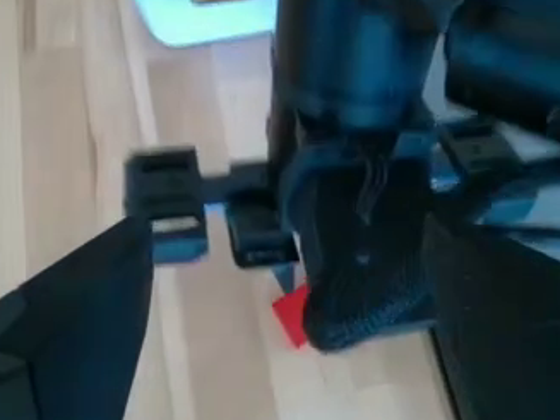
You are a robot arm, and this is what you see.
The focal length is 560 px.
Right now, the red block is 24.1 centimeters from the gripper tips.
